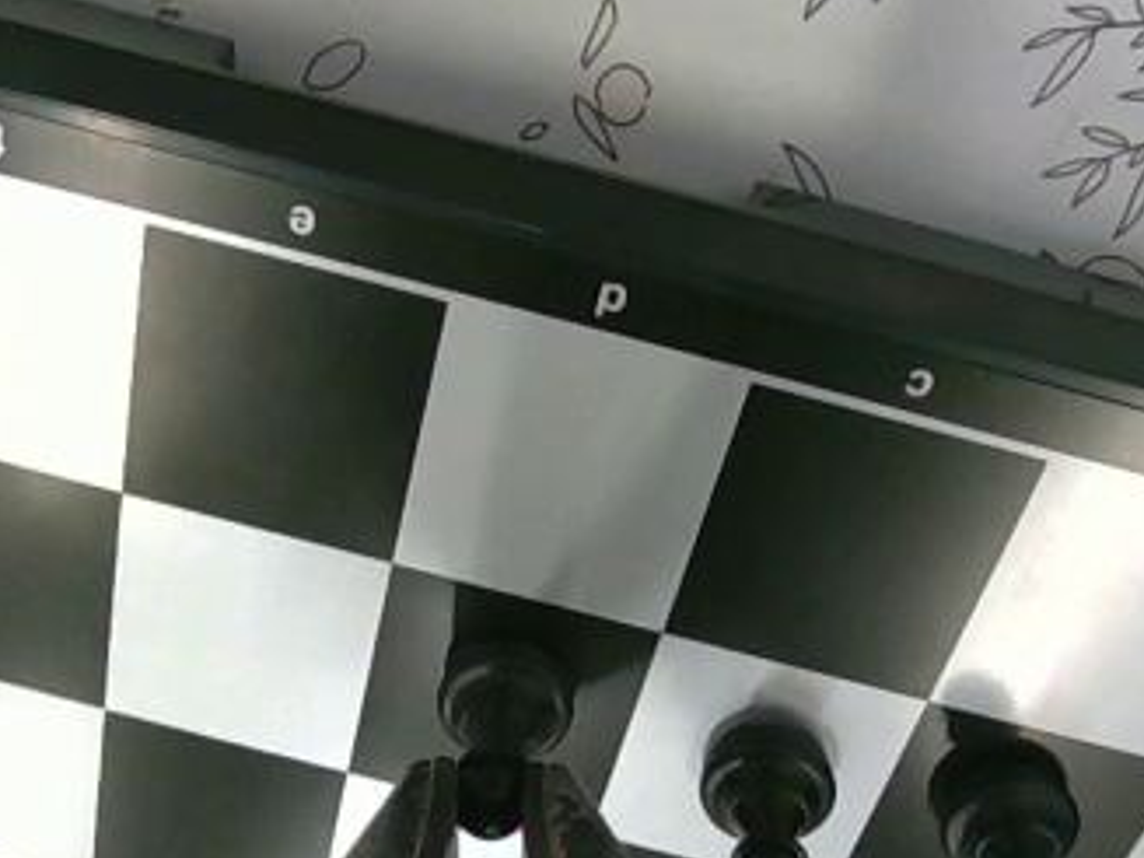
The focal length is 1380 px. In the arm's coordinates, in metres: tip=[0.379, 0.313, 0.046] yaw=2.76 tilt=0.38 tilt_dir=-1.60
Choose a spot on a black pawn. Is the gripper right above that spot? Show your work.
Black pawn: pixel (771, 786)
Going straight down, the gripper lands at: (483, 806)
Offset right in the image: about 0.031 m
Offset up in the image: about -0.003 m
Image right, in the arm's axes = (cos(yaw), sin(yaw)) = (cos(2.76), sin(2.76)) = (-0.928, 0.372)
Image up, in the arm's axes = (-sin(yaw), cos(yaw)) = (-0.372, -0.928)
Move = offset right * image right + offset up * image up = 0.031 * (-0.928, 0.372) + (-0.003) * (-0.372, -0.928) = (-0.028, 0.014) m
New position = tip + move = (0.379, 0.313) + (-0.028, 0.014) = (0.351, 0.327) m
Length of the move = sqrt((-0.028)^2 + 0.014^2) = 0.031 m
Lined up (within 0.02 m)? 0.031 >= 0.02, so no
